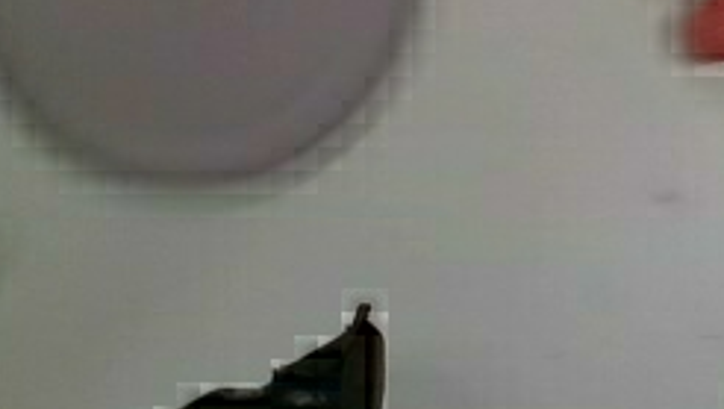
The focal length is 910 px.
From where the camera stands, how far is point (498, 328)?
50.1 centimetres

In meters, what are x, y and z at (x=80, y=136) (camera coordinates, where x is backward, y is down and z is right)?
(-0.482, -0.035, -0.146)

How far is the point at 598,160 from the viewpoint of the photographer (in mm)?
485

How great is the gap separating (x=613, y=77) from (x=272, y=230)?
7.96 inches

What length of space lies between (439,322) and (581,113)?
13.8cm

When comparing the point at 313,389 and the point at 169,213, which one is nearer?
the point at 313,389

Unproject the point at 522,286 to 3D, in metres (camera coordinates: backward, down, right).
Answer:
(-0.498, 0.046, 0.089)

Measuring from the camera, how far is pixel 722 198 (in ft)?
1.588

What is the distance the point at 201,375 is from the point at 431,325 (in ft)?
0.425

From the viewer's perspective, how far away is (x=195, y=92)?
473 millimetres

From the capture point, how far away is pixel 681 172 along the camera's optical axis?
483 millimetres

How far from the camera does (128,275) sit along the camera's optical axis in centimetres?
50.5

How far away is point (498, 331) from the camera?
50.1cm

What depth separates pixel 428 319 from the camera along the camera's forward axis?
504mm

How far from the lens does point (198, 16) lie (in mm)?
465

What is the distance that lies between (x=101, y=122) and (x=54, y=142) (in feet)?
0.099

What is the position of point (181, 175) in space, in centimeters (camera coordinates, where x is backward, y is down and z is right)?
(-48.7, -1.6, -9.6)

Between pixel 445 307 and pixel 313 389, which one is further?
pixel 445 307

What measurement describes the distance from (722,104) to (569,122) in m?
0.082

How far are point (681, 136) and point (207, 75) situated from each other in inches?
9.96
